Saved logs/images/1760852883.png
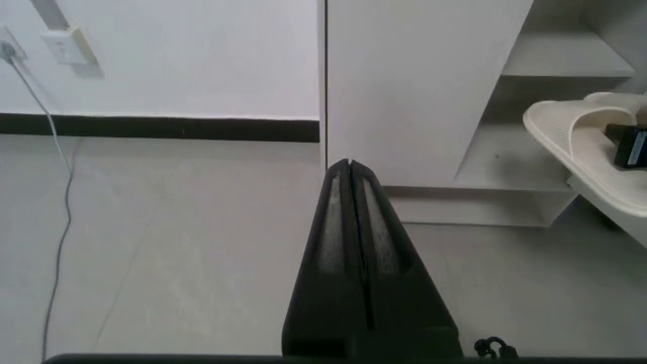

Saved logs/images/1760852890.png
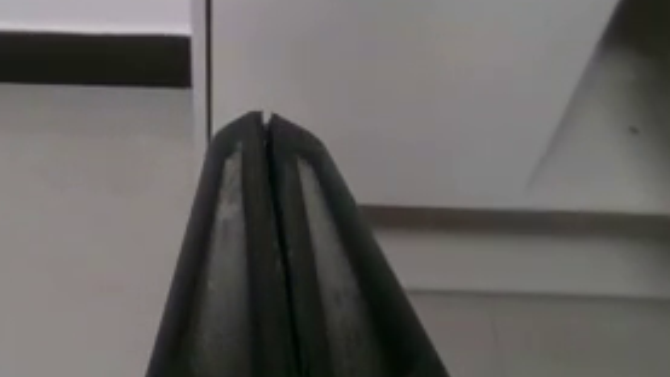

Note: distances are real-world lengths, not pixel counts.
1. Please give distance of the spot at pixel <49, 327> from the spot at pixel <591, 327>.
409mm.
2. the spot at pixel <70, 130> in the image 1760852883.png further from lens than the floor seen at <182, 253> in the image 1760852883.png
Yes.
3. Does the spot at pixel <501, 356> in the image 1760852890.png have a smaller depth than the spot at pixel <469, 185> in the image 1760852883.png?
No.
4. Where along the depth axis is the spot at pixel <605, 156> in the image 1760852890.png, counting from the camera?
557mm.
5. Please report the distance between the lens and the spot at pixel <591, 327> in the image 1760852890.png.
637mm.
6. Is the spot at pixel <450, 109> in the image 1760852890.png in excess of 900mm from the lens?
No.
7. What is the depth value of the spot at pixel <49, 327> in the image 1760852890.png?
564mm.
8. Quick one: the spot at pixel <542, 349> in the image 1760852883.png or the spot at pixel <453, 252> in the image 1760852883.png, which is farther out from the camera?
The spot at pixel <453, 252> in the image 1760852883.png.
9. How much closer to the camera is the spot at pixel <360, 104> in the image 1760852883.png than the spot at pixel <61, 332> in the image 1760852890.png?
151mm.
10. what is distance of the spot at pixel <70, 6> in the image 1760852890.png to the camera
636mm.
